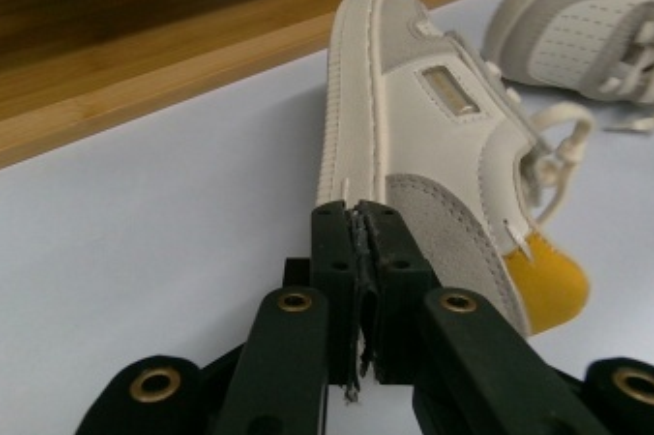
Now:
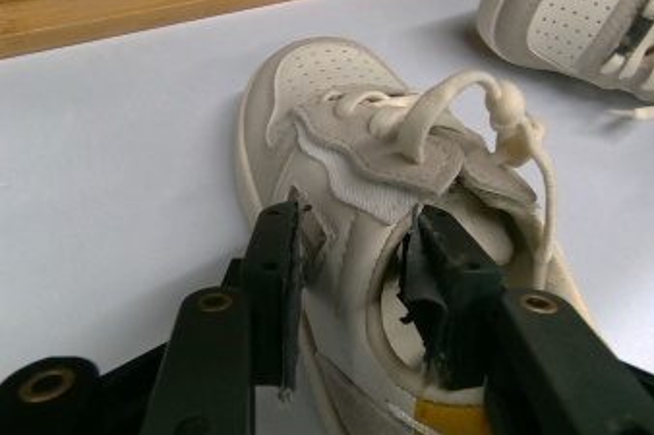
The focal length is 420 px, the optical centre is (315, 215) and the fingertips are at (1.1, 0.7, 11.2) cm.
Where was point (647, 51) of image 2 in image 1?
[643, 70]
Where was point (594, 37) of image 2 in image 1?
[591, 63]
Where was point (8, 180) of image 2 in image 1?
[103, 232]
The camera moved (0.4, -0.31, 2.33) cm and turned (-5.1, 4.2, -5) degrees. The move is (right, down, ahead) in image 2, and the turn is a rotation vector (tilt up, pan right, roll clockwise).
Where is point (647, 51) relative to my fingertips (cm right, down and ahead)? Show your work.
Same point in image 1: (643, 70)
Lens distortion: small
With the camera's turn undone = (643, 70) rotated by (5.1, -4.2, 5) degrees = (618, 64)
Shift in x = 618 - 647 = -29 px
Pixels from centre = 618 - 315 = 303 px
Depth = (focal length · move right - pixels from centre · move ahead) / shift = (420 · 0.4 - 303 · 2.33) / (-29) = (168 - 705.99) / (-29) = -537.99 / (-29) = 18.6 cm
Right of the camera ≈ 14.9 cm
Down from the camera ≈ -7.4 cm
Offset = (right, down, depth) - fingertips = (14.9, -7.4, 18.6) - (1.1, 0.7, 11.2) = (13.8, -8.1, 7.4) cm
Would closing now pinch that exact spot? no
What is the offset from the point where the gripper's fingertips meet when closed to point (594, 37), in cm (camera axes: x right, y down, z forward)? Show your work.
Same point in image 1: (591, 63)
Lens distortion: small
With the camera's turn undone = (591, 63) rotated by (5.1, -4.2, 5) degrees = (571, 51)
Shift in x = 571 - 594 = -23 px
Pixels from centre = 571 - 315 = 256 px
Depth = (focal length · move right - pixels from centre · move ahead) / shift = (420 · 0.4 - 256 · 2.33) / (-23) = (168 - 596.48) / (-23) = -428.48 / (-23) = 18.6 cm
Right of the camera ≈ 12.5 cm
Down from the camera ≈ -8.0 cm
Offset = (right, down, depth) - fingertips = (12.5, -8.0, 18.6) - (1.1, 0.7, 11.2) = (11.4, -8.7, 7.4) cm
Would closing now pinch that exact spot? no
